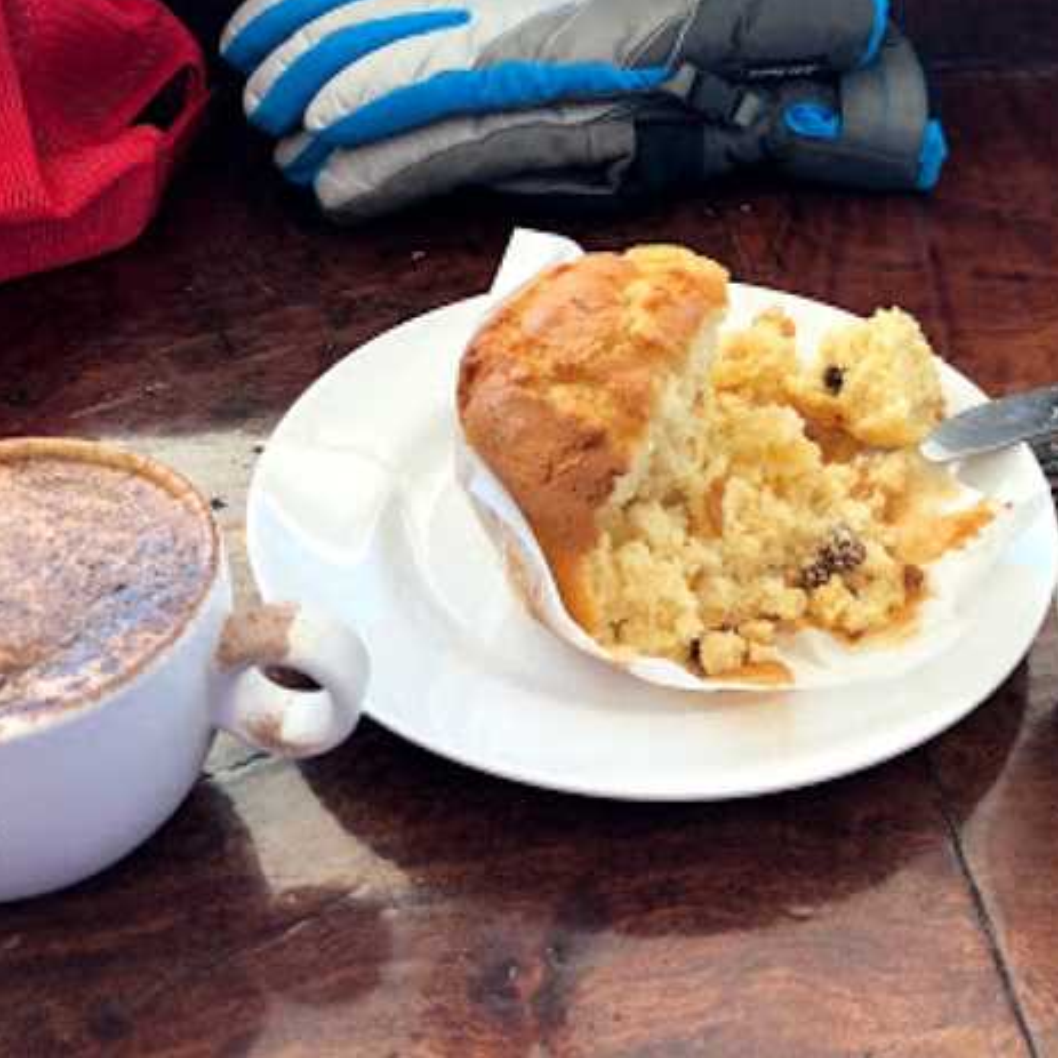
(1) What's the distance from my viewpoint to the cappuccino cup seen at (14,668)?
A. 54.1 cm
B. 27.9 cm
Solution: A
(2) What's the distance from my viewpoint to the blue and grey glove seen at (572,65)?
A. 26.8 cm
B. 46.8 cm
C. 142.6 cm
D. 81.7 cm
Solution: D
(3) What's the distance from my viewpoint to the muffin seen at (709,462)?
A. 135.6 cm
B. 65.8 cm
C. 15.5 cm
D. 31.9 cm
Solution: B
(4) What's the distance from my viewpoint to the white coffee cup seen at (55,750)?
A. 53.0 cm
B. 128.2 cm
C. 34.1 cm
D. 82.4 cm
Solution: A
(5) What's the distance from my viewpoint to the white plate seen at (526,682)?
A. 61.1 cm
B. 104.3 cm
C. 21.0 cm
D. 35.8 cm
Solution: A
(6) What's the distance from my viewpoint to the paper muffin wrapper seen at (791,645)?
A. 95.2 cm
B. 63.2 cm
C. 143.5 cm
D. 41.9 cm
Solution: B
